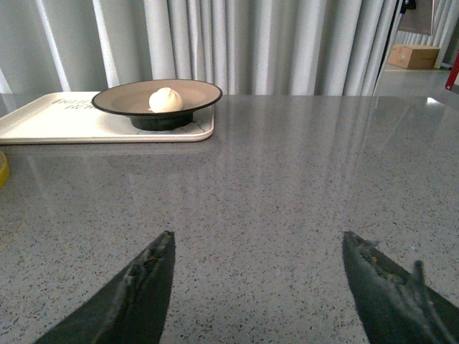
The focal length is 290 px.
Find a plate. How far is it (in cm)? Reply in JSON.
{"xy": [126, 99], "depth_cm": 53.9}
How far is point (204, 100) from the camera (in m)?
0.528
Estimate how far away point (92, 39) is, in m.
0.682
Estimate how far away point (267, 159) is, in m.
0.408
